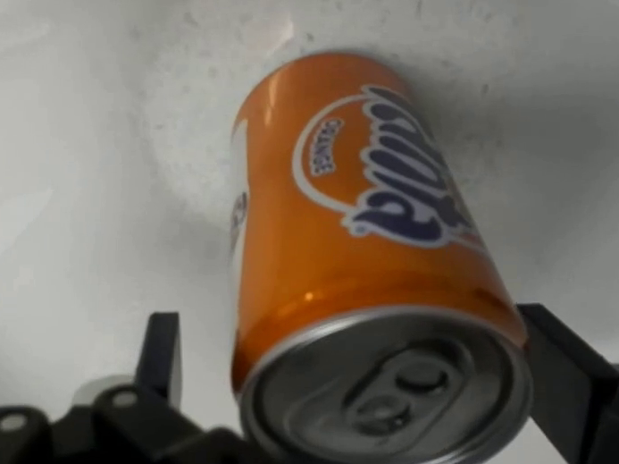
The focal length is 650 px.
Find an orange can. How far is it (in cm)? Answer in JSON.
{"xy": [351, 192], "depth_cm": 13.0}
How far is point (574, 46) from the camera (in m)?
0.184
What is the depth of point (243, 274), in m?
0.139
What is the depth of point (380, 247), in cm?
11.9
